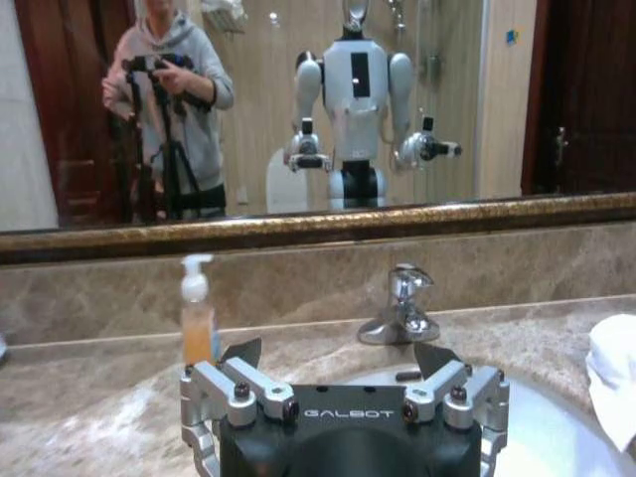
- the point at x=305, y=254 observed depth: 62 centimetres
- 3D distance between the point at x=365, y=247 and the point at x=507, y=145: 163 centimetres
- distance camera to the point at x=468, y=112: 223 centimetres
